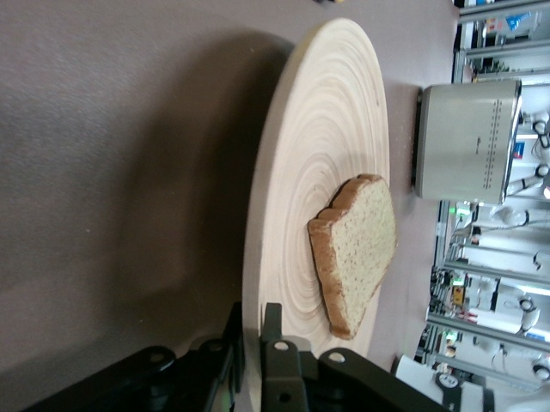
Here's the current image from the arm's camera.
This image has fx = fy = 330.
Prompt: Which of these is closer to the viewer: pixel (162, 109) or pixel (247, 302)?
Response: pixel (247, 302)

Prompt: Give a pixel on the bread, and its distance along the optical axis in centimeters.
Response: (361, 241), 29cm

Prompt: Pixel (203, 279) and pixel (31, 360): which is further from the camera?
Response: pixel (203, 279)

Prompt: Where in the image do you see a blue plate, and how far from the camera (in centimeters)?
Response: not found

